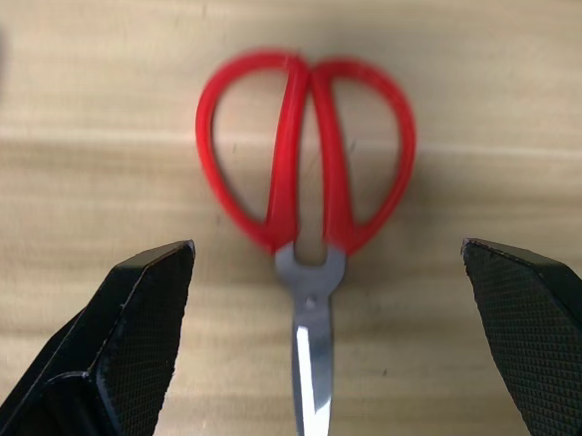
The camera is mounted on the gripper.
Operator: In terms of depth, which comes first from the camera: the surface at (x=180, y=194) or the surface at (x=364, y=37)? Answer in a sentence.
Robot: That would be the surface at (x=180, y=194).
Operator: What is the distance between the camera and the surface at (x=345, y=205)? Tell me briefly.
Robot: 162 mm or so.
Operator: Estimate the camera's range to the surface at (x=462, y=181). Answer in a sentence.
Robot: It's about 181 mm away.
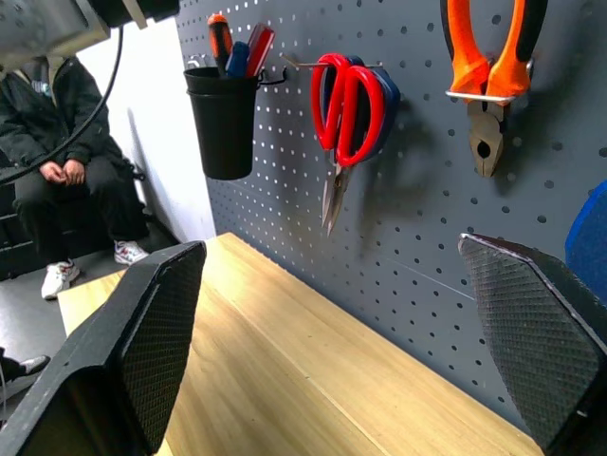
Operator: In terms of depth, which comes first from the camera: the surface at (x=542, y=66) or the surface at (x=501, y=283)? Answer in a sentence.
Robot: That would be the surface at (x=501, y=283).
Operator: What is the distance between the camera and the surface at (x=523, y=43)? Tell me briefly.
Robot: 201 mm or so.
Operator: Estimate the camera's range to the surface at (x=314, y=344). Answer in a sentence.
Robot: It's about 436 mm away.
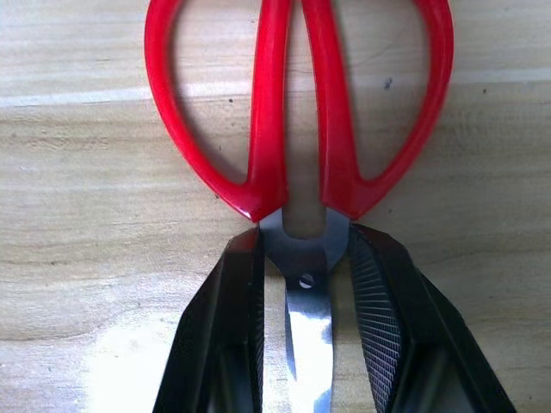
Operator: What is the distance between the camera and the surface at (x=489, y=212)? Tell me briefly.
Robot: 107 mm or so.
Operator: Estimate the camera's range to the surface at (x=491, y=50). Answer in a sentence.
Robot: It's about 109 mm away.
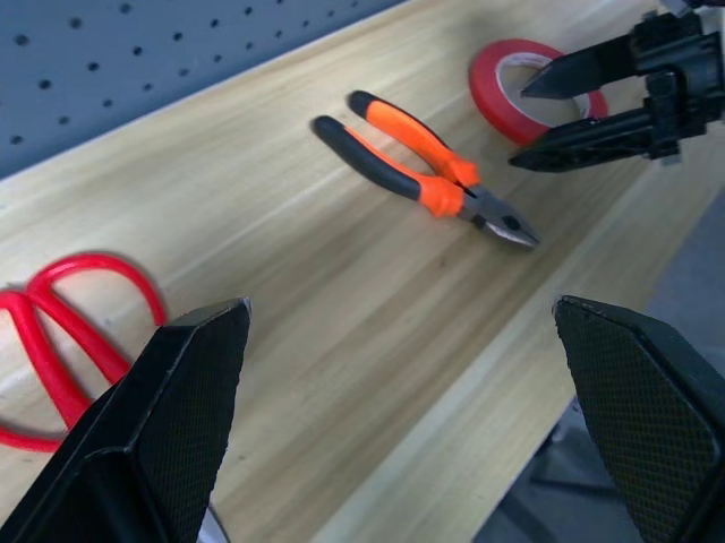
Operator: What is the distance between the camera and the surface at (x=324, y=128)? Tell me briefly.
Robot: 283 mm or so.
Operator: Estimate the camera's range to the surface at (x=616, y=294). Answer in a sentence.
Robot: It's about 297 mm away.
